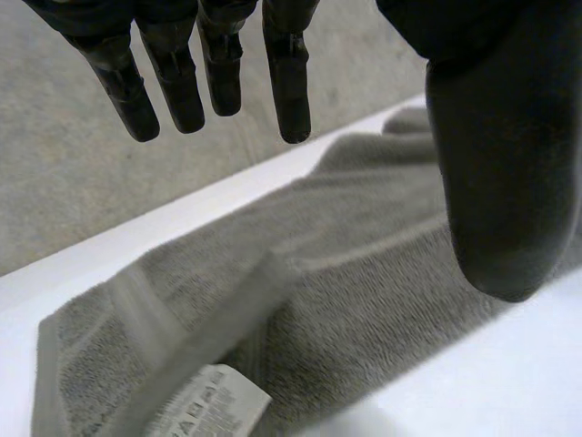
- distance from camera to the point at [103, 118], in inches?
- 22.2 in.
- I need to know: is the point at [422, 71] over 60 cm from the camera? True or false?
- true
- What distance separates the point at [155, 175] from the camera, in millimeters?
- The depth is 621 mm.
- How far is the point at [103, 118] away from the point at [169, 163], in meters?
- Approximately 0.122 m.
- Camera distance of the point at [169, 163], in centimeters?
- 62.7 cm from the camera.
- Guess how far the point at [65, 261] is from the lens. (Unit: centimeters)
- Approximately 52.8 cm.
